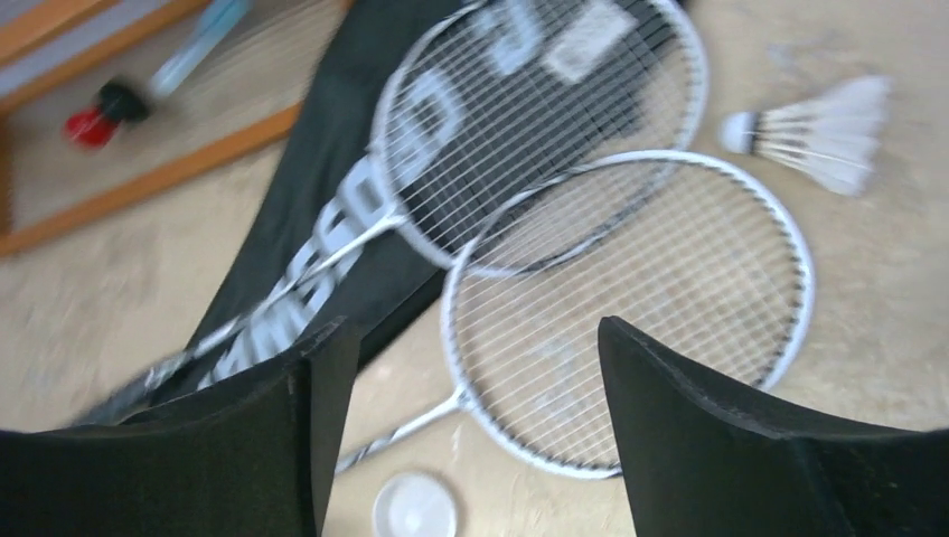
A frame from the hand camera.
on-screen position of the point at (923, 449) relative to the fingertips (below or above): Below.
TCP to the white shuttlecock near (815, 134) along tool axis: 16.3 centimetres.
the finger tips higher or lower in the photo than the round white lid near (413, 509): Higher.
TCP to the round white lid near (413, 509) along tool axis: 0.8 centimetres.
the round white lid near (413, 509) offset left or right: 5.1 centimetres left.
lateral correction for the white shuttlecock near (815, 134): Right.
